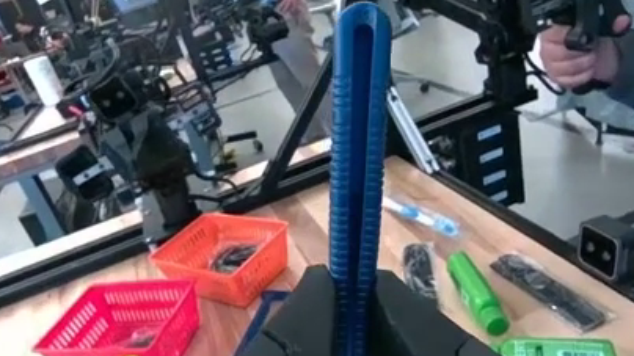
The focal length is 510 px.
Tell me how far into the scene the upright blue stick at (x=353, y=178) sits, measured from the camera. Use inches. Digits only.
3.5
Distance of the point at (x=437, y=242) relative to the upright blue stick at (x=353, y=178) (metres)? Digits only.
0.540
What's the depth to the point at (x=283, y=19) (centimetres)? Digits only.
176.9
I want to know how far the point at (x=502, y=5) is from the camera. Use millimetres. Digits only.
823
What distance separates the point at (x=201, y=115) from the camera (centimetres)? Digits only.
58.9
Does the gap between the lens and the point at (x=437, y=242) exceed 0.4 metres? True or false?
True
